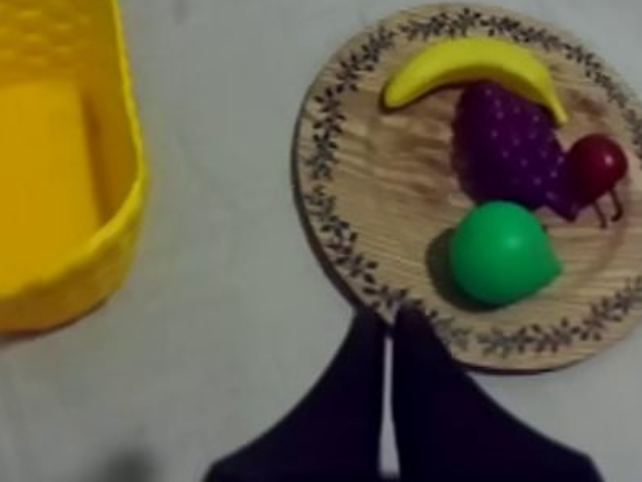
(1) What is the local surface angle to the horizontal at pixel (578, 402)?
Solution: 0 deg
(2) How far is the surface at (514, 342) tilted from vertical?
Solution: 84 deg
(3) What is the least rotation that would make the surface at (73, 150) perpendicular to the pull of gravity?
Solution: 1 deg
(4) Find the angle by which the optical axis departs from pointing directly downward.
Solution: 22 deg
